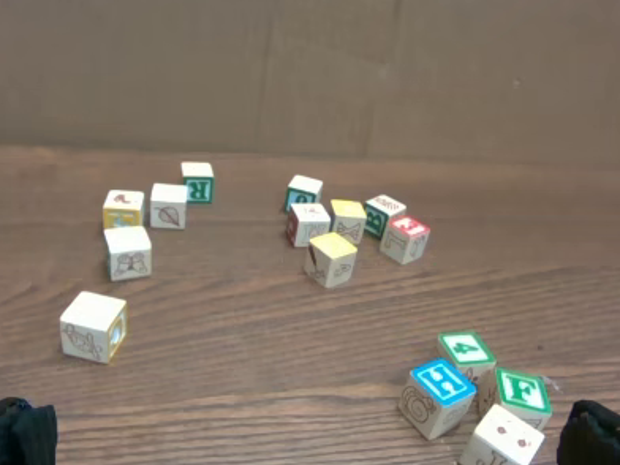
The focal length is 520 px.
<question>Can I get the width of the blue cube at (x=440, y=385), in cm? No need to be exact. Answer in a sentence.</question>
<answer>The blue cube at (x=440, y=385) measures 4cm across.</answer>
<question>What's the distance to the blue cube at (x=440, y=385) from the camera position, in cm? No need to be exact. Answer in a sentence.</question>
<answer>The range from the camera to the blue cube at (x=440, y=385) is 31cm.</answer>
